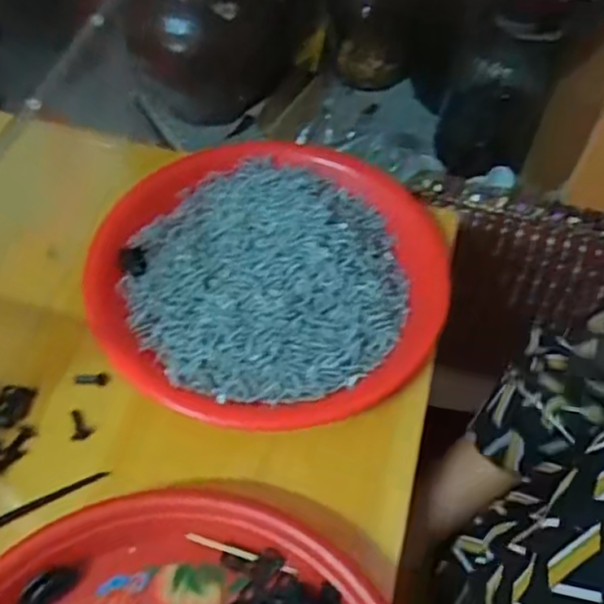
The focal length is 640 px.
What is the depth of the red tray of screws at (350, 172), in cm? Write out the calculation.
Opposite edges: (82, 286), (449, 286)
True size ≈ 24.0 cm
Size in the image = 449 − 82 = 367 px
Distance = focal length × true size / size in the image = 640 × 24.0 / 367 = 41.9 cm
